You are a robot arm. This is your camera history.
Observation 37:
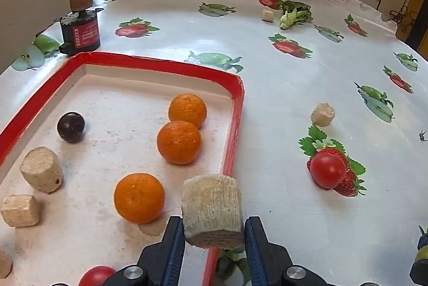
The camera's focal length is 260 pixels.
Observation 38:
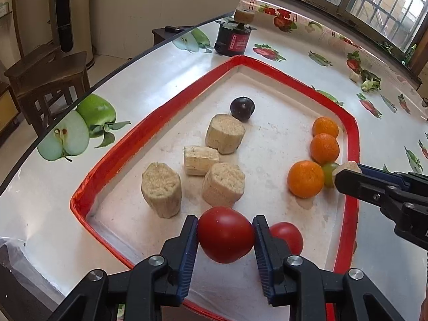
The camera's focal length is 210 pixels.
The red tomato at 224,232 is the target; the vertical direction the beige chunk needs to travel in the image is down.
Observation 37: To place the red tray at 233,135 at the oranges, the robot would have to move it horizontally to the left in the image.
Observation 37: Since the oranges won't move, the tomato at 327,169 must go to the left in the image to meet it.
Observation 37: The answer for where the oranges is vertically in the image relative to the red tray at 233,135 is down.
